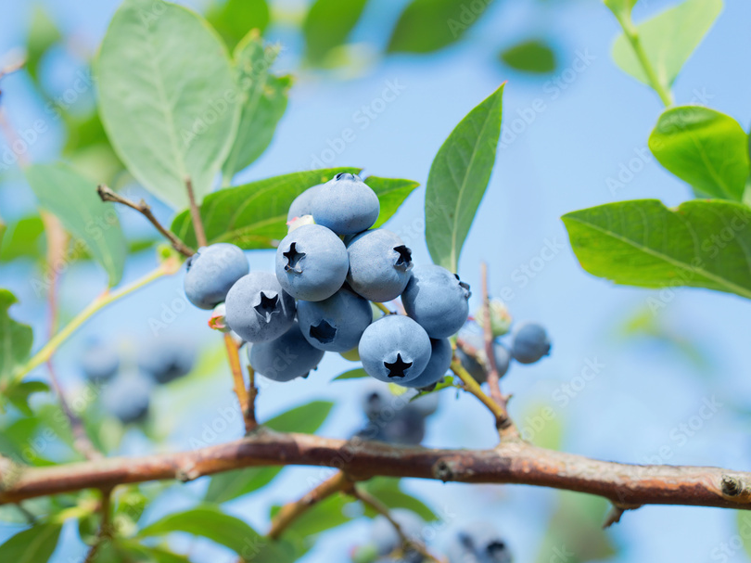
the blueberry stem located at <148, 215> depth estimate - 8.4 inches
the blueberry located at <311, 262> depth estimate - 7.3 inches
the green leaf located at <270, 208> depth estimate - 9.1 inches
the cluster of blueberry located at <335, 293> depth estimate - 7.7 inches
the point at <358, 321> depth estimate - 7.7 inches
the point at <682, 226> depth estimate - 8.5 inches
